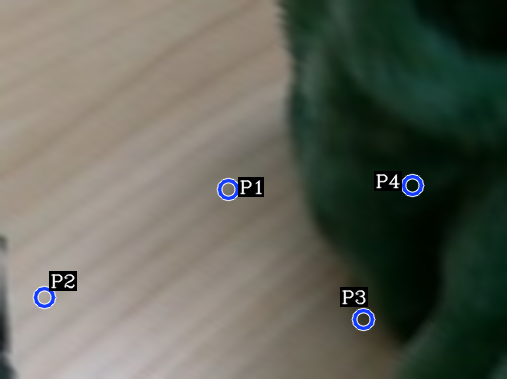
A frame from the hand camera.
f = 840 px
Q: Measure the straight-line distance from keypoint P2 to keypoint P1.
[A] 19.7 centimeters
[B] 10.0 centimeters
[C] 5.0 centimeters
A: [C] 5.0 centimeters
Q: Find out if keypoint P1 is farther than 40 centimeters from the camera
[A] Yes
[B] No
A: [B] No
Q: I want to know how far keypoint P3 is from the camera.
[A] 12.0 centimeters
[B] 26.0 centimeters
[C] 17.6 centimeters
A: [C] 17.6 centimeters
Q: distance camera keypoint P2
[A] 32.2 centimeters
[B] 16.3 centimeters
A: [B] 16.3 centimeters
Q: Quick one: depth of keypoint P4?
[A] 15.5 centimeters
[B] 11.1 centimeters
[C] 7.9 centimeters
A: [A] 15.5 centimeters
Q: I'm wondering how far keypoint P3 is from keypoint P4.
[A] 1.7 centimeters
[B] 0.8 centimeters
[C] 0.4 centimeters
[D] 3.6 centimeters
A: [D] 3.6 centimeters
